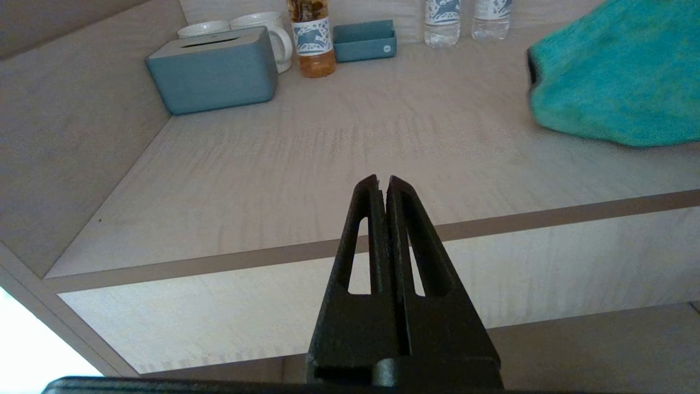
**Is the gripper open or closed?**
The gripper's fingers are nearly closed, with their tips close together.

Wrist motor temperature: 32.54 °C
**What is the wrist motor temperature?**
32.54 °C

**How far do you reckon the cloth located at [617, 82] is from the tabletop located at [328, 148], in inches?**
Just about 10.4 inches.

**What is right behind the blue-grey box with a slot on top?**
White mugs are right behind it.

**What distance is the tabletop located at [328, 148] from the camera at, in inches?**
Maybe 15.2 inches.

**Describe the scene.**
A black gripper points toward a pale wood-look surface with a darker front edge. Along the back are a slotted blue-grey box, white mugs, a bottle of amber liquid, a small blue-grey tray and two clear bottles. A turquoise cloth-like item lies at the right.

